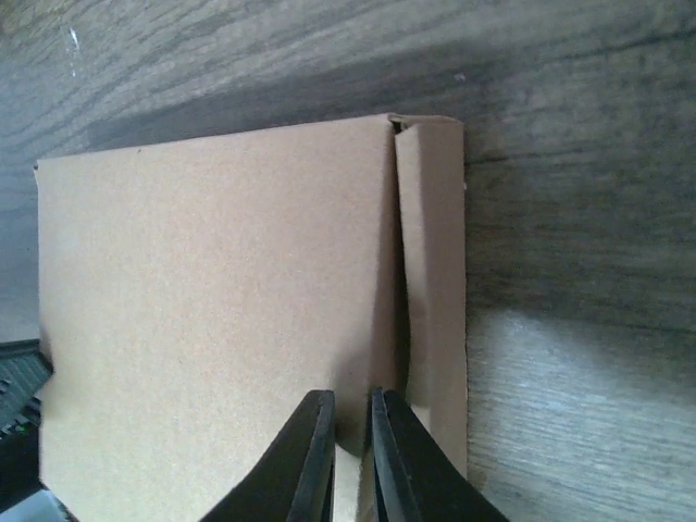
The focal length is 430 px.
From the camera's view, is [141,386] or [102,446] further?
[102,446]

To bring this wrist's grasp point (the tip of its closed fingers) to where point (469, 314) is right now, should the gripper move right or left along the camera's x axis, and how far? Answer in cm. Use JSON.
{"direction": "right", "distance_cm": 3.4}

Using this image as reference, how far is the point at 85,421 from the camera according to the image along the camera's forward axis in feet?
0.587

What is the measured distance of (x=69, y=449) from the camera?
0.624 ft

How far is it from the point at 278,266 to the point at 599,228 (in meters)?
0.077

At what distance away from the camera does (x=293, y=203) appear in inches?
4.12

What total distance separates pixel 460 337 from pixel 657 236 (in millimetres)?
51

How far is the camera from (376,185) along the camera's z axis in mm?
90

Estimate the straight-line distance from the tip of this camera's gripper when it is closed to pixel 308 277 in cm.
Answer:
3.3

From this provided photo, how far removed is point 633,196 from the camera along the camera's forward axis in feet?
0.303

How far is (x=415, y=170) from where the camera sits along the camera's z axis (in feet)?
0.289

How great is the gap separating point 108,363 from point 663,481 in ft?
0.599

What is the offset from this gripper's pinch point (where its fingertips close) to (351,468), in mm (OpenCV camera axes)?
(0, 12, 0)

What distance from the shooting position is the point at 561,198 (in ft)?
0.332

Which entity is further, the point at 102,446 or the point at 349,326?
the point at 102,446

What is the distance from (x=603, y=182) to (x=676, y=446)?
0.066 metres

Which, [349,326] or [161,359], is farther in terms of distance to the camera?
[161,359]

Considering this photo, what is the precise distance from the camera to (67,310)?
0.187 metres

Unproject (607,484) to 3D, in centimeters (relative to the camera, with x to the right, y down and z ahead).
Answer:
(7.0, 6.0, 11.2)

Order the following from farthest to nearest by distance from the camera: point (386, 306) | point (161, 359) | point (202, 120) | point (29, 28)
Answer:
point (29, 28) → point (202, 120) → point (161, 359) → point (386, 306)

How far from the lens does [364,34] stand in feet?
0.391

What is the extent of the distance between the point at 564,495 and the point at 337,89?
5.37 inches

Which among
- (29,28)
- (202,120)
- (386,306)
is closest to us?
(386,306)

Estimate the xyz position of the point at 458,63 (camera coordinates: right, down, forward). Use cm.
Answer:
(2.8, -5.0, 10.7)

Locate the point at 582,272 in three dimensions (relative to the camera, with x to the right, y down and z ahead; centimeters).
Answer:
(5.8, 0.3, 10.3)

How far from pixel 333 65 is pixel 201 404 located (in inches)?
4.34

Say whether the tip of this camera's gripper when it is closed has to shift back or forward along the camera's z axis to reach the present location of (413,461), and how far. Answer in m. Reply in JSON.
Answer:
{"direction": "back", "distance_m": 0.033}
